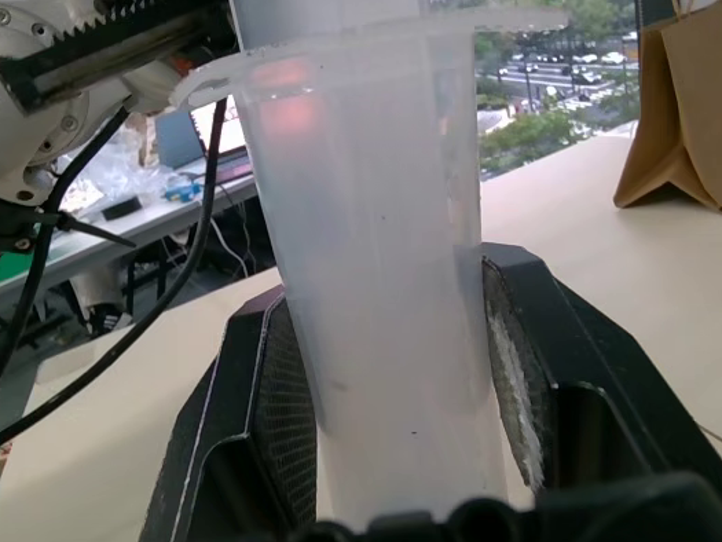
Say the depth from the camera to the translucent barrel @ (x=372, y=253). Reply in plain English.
Approximately 8.0 cm.
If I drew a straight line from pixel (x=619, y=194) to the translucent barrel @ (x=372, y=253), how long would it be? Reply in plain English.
Around 51.0 cm.
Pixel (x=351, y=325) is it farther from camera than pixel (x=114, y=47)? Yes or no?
no
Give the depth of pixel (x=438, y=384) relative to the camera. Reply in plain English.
About 8.8 cm from the camera.
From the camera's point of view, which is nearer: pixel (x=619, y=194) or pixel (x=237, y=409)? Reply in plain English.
I'd say pixel (x=237, y=409).
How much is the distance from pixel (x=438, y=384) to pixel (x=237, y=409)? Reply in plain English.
About 3.6 cm apart.
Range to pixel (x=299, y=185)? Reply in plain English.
About 7.8 cm from the camera.
